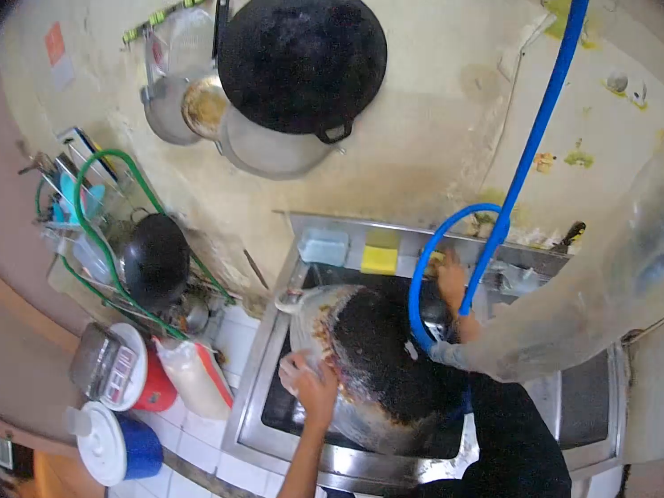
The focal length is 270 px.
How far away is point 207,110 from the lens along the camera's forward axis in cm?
45.6

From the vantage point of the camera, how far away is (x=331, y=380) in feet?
1.539

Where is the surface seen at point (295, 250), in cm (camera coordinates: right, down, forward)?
(-11.0, 0.4, 83.0)

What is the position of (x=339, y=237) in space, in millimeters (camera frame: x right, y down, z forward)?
(22, -36, 837)

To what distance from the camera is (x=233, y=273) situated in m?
1.399

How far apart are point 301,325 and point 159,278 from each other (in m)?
0.772

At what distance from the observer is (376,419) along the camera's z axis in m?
0.482

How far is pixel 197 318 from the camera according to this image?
4.363 ft

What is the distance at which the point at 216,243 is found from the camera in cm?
116.2

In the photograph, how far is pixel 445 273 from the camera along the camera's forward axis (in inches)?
25.18

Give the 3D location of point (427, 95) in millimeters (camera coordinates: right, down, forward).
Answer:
(176, -293, 438)

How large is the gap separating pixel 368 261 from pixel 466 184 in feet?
1.177

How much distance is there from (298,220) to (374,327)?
16.62 inches

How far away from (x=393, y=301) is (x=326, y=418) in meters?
0.336

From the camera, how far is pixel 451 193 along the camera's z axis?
617mm

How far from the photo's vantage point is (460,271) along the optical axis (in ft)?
2.100

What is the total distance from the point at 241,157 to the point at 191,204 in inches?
18.94
